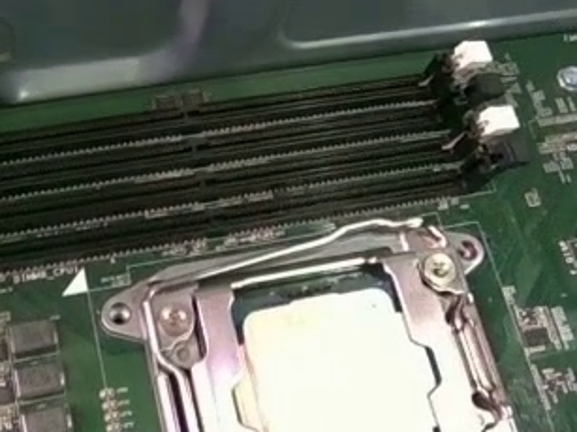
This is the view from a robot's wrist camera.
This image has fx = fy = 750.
At what distance from the camera does the spot at pixel 311,376 appear, in millimeters?
Approximately 178 millimetres.
At what distance from the camera does the cpu cover at 200,391 appear, in millimeters?
Approximately 172 millimetres.
At what distance from the camera does the spot at pixel 485,387 appear, in millimeters?
Approximately 190 millimetres.
